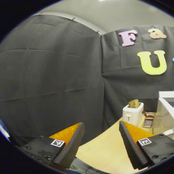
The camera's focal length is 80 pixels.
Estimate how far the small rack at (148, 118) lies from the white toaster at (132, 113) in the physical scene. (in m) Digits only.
0.152

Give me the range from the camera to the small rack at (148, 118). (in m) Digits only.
0.383

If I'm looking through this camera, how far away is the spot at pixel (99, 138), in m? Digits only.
0.407

